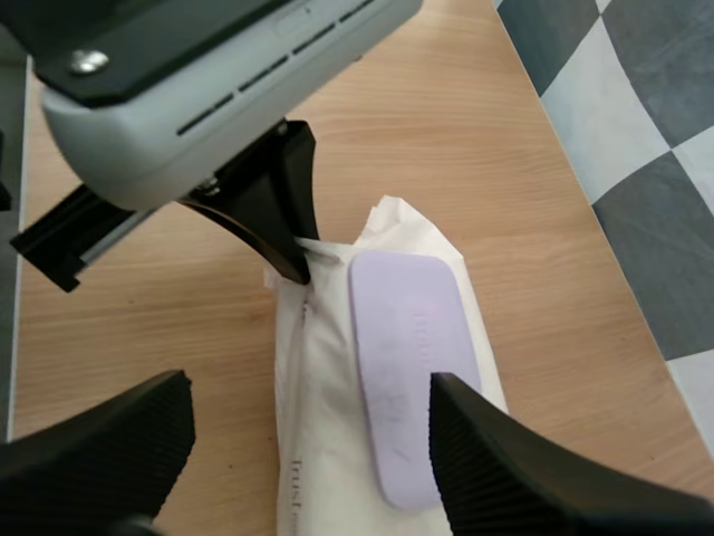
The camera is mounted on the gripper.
(1) What depth would a depth sensor at the camera report for the point at <578, 78>? Roughly is fine.
Solution: 43 cm
(2) how far away is the point at <520, 79> from the point at <392, 432>
Roughly is fine.
Solution: 42 cm
(3) Which is the more faraway one, the point at <520, 79> or the point at <392, 432>?
Solution: the point at <520, 79>
(4) Looking at this photo, what's the depth of the point at <240, 324>? Roughly is fine.
Solution: 26 cm
(5) The point at <336, 390> is how far from the camera? Roughly is fine.
Solution: 19 cm
(6) Looking at this photo, what's the depth of the point at <548, 479>? Roughly is fine.
Solution: 6 cm
(7) What depth would a depth sensor at the camera report for the point at <643, 183>? Roughly is fine.
Solution: 37 cm
